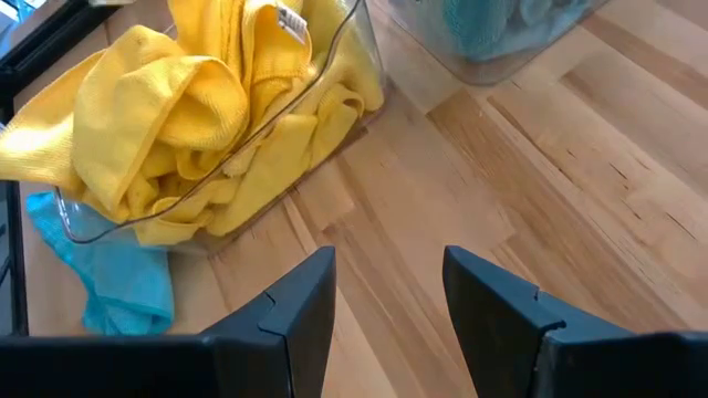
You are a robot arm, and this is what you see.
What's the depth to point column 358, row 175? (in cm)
29.6 centimetres
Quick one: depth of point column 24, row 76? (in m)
0.542 metres
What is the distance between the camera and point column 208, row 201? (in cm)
27.5 centimetres
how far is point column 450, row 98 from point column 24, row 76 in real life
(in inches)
25.4 inches
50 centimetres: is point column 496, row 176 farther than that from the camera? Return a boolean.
false
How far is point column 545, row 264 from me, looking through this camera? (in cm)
22.8 centimetres
